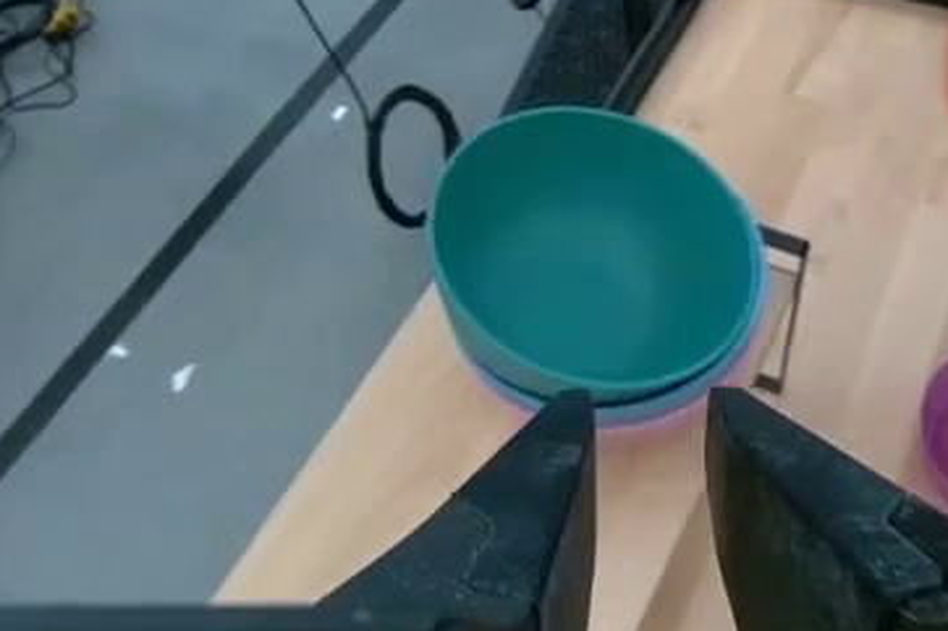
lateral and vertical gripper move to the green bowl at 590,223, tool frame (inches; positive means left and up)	0.4, -2.5
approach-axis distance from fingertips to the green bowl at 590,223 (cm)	31.1
